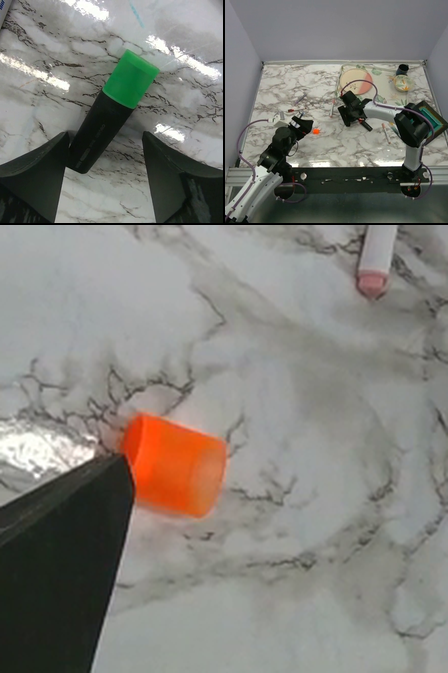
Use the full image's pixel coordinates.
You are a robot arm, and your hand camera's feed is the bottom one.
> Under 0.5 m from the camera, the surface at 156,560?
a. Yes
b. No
a.
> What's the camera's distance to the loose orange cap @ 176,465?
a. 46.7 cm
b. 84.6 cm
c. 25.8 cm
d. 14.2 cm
c.
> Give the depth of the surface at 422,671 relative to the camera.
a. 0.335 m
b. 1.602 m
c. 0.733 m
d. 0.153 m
a.
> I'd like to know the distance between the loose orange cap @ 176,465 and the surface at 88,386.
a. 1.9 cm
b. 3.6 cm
b.
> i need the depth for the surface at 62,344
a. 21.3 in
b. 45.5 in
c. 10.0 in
c.
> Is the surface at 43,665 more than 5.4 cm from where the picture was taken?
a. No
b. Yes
b.
